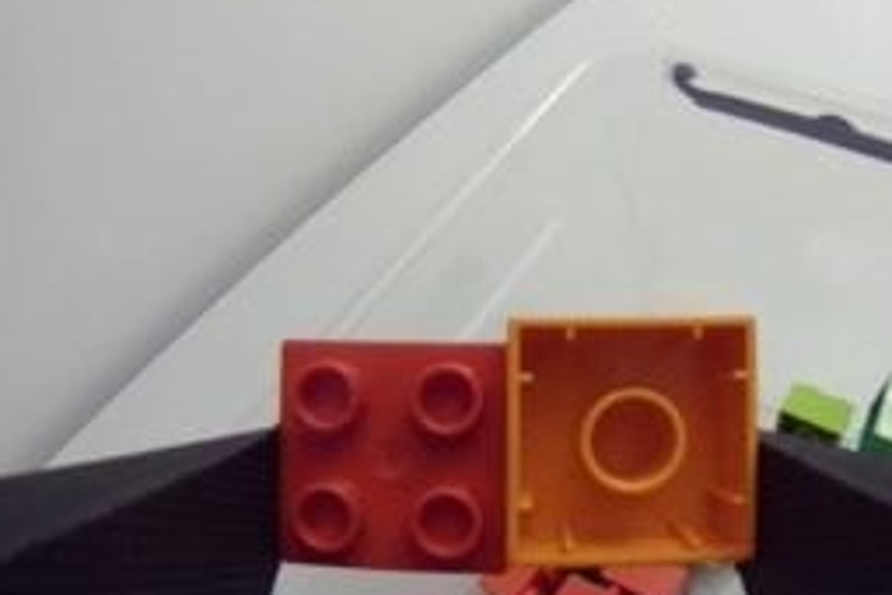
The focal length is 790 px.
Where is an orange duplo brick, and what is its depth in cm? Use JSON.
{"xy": [627, 386], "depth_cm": 10.1}
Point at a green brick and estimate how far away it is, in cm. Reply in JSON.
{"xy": [806, 414], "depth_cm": 32.3}
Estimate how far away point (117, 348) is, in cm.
47.6
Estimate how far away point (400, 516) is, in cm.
9.9
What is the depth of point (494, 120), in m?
0.568
